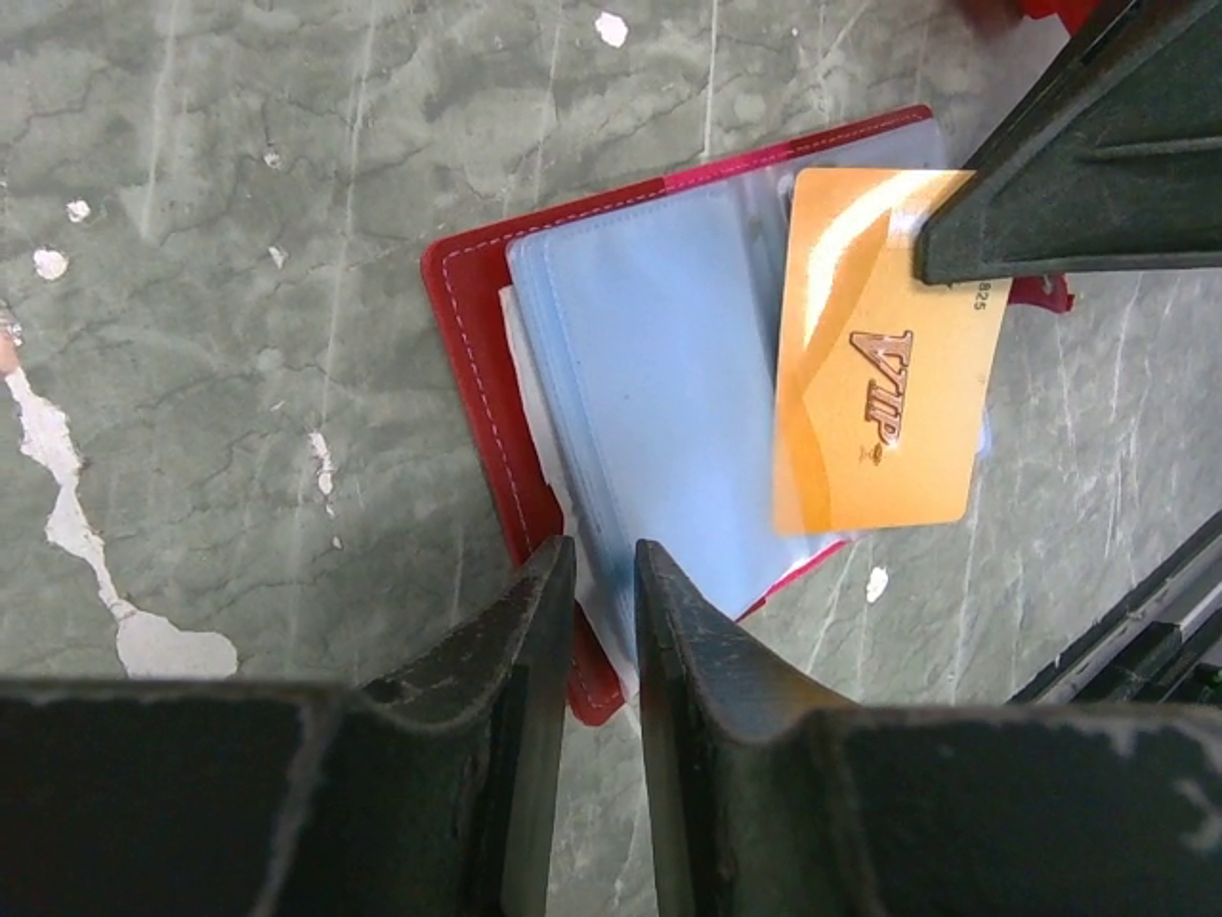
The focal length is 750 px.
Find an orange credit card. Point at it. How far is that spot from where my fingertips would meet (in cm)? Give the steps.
Where the fingertips would meet: pixel (615, 558), depth ~ 14.9 cm
Orange credit card: pixel (884, 352), depth ~ 17.4 cm
Ahead = object depth - fingertip depth = 17.4 - 14.9 = 2.5 cm
Right of the fingertips ~ 6.3 cm
Down from the fingertips ~ -4.5 cm
Distance = sqrt(ahead**2 + right**2 + down**2) = sqrt(2.5**2 + 6.3**2 + (-4.5)**2) = 8.1 cm
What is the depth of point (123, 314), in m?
0.11
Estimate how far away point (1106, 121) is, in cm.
14.5
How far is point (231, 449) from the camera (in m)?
0.12
